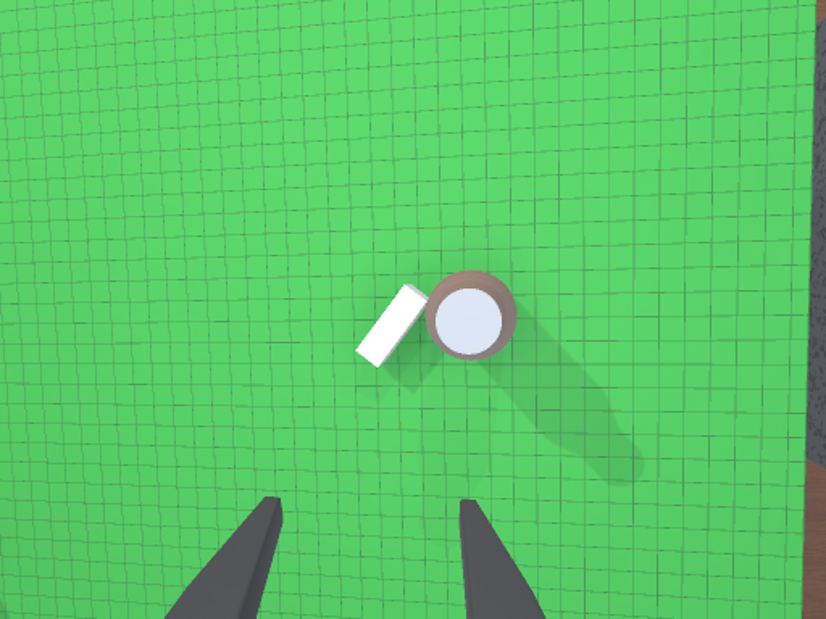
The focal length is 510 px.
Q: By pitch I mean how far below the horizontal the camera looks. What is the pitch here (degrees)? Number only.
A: 81
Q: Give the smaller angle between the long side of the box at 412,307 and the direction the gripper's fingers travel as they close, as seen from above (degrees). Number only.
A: 54
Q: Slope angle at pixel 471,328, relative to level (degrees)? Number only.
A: 0
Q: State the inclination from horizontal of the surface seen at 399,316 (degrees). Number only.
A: 1
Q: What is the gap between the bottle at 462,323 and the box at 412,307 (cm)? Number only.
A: 0.6
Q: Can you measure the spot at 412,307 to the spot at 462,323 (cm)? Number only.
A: 10.4
